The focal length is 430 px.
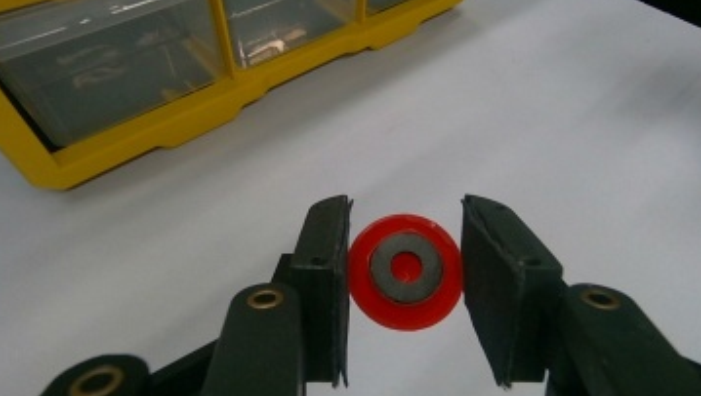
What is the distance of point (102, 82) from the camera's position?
0.25 m

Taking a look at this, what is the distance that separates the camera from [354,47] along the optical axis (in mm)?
353

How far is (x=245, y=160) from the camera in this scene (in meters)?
0.29

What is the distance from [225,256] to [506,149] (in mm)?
209

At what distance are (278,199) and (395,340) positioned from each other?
11.3 cm

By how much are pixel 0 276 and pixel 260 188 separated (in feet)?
0.48

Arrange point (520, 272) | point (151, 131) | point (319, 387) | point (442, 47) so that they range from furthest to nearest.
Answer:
point (442, 47) → point (151, 131) → point (319, 387) → point (520, 272)

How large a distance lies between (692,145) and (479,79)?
17.3 cm

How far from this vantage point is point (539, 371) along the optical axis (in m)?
0.07

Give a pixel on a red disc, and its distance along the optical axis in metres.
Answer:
(407, 272), 0.091 metres

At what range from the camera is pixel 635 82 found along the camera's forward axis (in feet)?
1.21

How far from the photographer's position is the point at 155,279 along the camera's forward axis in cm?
23.3

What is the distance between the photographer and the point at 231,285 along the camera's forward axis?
0.23 m

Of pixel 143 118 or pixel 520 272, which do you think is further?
pixel 143 118

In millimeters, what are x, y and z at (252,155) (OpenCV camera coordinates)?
(-66, -29, 292)

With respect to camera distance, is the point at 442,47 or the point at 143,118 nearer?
the point at 143,118

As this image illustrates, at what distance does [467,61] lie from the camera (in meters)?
0.37

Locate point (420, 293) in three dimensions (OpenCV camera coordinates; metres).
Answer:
(0.015, 0.020, 0.090)
